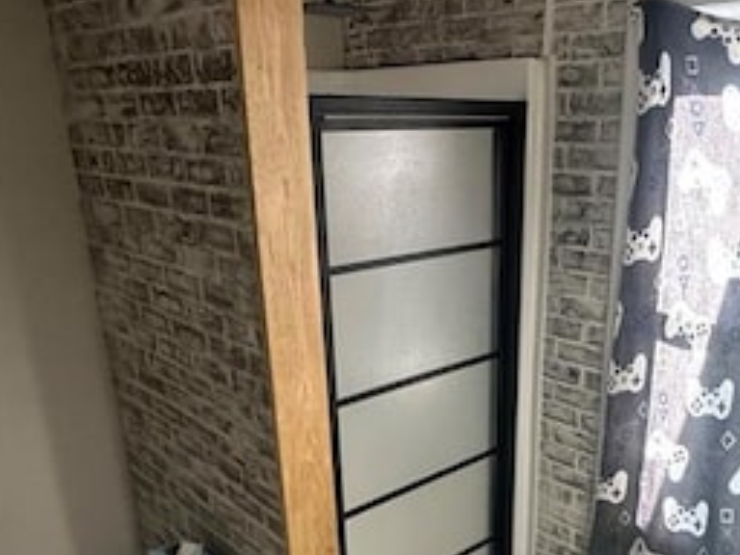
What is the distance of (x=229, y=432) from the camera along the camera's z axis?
1.82 m

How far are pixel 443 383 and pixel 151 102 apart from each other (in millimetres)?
1042

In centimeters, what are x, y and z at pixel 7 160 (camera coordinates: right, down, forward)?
(-98, -29, 228)

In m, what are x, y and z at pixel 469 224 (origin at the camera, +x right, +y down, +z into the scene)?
(0.30, -0.13, 2.14)

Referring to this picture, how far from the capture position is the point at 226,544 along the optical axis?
6.46 feet

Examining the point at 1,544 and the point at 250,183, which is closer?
the point at 250,183

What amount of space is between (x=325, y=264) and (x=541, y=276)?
2.31 ft

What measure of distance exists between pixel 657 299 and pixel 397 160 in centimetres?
76

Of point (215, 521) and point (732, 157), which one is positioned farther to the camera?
point (215, 521)

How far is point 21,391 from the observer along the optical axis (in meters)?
2.35

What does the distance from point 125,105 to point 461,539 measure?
5.16ft

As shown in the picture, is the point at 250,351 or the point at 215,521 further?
the point at 215,521

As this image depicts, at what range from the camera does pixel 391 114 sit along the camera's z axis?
6.23 feet

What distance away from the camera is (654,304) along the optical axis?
181 cm

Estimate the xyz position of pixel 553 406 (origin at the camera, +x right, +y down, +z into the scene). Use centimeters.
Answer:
(59, 41, 218)

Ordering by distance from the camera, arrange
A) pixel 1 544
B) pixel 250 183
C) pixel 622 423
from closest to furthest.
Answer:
pixel 250 183 → pixel 622 423 → pixel 1 544

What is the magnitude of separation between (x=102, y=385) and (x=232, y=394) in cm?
90

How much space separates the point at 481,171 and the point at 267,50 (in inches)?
32.6

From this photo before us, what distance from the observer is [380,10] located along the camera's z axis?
261 cm

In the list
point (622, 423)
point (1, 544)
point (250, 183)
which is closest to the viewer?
point (250, 183)

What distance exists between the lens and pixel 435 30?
2.42 meters

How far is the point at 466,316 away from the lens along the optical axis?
218 cm

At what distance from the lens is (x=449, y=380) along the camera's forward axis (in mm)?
2164
